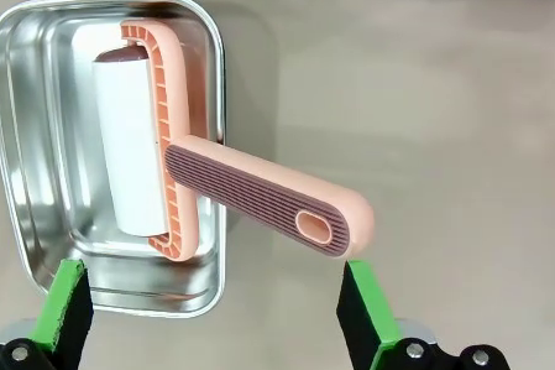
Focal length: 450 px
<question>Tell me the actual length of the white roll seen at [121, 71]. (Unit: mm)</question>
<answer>Around 104 millimeters long.</answer>
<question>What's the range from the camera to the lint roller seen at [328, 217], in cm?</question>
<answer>It's 14.9 centimeters away.</answer>
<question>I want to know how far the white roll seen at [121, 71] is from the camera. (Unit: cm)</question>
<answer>The depth is 22.0 centimeters.</answer>
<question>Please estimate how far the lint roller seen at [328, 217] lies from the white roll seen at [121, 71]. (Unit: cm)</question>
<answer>The distance is about 12.9 centimeters.</answer>
